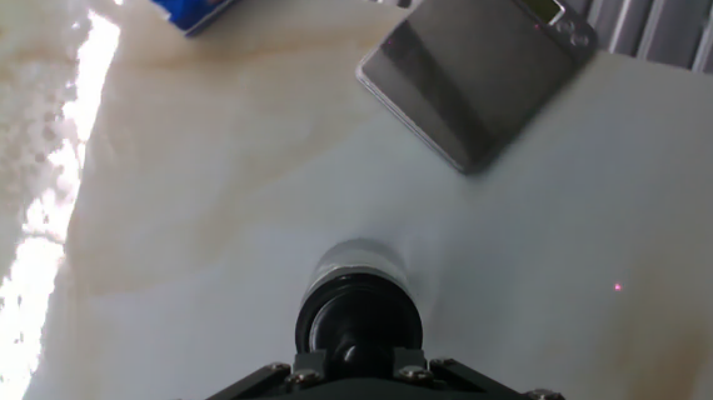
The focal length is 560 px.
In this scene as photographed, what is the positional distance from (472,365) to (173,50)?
29.7cm

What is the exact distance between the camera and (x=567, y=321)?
0.393 meters

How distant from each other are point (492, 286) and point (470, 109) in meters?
0.124

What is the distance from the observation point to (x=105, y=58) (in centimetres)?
38.5

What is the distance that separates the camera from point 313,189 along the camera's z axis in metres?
0.389

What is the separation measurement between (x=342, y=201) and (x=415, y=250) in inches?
2.42

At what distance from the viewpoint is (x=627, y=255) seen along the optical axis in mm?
388

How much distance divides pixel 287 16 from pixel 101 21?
0.405 ft

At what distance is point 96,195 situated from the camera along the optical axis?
393 millimetres

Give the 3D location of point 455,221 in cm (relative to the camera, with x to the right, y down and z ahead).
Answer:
(6.9, 1.5, 38.9)

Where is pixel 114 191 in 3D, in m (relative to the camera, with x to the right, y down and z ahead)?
(-0.166, -0.006, 0.392)

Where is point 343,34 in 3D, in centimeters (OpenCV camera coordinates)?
(-0.9, -11.1, 38.0)

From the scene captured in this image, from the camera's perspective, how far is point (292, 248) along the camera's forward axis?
393 mm

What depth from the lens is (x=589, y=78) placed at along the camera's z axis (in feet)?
1.243

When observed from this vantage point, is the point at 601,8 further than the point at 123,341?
No

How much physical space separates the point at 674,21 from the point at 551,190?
0.138 m

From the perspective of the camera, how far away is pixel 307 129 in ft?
1.266

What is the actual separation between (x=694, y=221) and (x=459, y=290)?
0.550 ft

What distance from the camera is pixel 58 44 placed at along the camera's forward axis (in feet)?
1.264
